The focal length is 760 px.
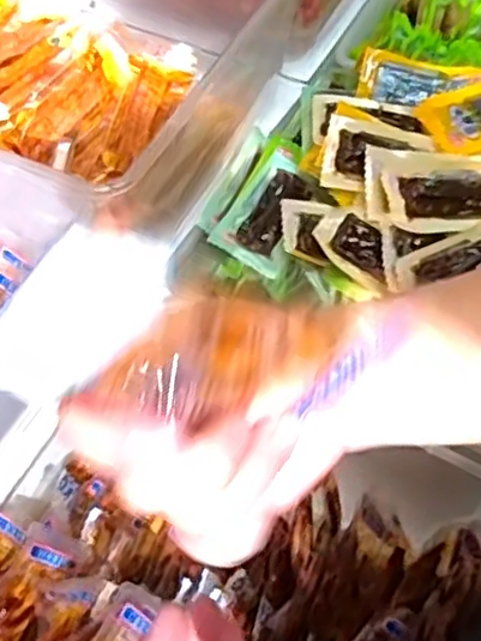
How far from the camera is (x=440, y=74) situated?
63.8 cm

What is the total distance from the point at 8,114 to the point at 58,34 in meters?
0.100

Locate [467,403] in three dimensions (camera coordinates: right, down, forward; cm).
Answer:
(8.6, 3.1, 30.2)

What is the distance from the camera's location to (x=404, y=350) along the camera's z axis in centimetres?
28.8

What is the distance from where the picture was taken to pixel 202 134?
617mm

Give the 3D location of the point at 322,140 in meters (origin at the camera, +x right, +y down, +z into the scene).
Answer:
(0.065, -0.143, 0.593)

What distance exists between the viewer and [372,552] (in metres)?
0.539

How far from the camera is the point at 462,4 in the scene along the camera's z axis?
83.5 cm

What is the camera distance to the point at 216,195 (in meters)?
0.595

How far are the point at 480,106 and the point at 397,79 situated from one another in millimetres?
71

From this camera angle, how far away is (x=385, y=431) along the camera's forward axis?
0.974ft

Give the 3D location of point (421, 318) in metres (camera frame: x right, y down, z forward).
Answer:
(0.068, -0.002, 0.293)

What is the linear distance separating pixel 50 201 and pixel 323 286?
0.218 meters

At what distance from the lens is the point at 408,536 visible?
0.534m

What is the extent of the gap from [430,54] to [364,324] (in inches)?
22.80

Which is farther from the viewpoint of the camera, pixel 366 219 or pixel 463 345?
pixel 366 219

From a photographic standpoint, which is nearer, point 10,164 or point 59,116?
point 10,164

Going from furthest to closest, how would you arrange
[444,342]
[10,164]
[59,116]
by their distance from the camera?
[59,116]
[10,164]
[444,342]

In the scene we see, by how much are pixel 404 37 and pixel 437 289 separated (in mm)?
540

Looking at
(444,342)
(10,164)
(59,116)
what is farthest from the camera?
(59,116)

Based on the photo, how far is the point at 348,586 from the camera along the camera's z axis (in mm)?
522

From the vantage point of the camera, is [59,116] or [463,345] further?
[59,116]

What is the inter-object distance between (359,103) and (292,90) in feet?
0.289
